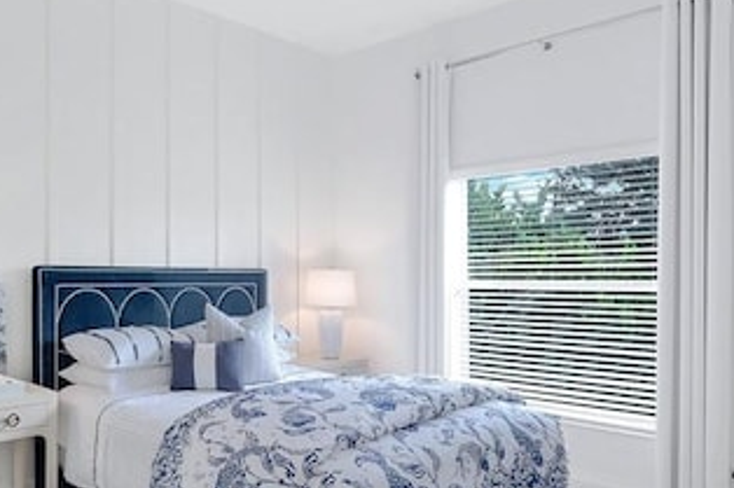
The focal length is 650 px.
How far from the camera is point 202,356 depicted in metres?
3.07

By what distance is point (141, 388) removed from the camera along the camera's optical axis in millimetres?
3037

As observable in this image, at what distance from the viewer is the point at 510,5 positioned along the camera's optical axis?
412 centimetres

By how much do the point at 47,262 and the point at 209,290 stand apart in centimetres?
101

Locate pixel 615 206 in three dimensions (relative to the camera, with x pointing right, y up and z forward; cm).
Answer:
(132, 19, 379)

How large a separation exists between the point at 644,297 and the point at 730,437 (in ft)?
2.56

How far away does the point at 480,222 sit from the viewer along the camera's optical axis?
14.3ft

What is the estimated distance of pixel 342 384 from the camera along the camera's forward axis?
262 cm

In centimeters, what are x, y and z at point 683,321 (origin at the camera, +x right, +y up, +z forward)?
(148, -38, 332)

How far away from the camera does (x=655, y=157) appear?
3.63 m

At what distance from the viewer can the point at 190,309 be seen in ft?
12.5

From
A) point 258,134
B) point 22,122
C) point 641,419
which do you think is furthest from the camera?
point 258,134

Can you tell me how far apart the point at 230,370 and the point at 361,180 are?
2112mm

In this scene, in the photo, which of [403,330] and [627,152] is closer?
[627,152]

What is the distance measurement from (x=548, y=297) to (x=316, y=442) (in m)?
2.42

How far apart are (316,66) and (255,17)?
0.81 metres

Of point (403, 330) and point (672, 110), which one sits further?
point (403, 330)

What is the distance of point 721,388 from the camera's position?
3213 millimetres

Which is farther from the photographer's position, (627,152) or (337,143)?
(337,143)

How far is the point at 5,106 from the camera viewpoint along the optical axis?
306 centimetres

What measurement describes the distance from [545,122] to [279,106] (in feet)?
5.77

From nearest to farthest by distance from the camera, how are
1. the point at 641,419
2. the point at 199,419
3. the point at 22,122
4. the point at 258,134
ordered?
the point at 199,419 < the point at 22,122 < the point at 641,419 < the point at 258,134

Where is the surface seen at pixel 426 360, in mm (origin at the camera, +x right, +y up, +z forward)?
(358, -766, 4278)
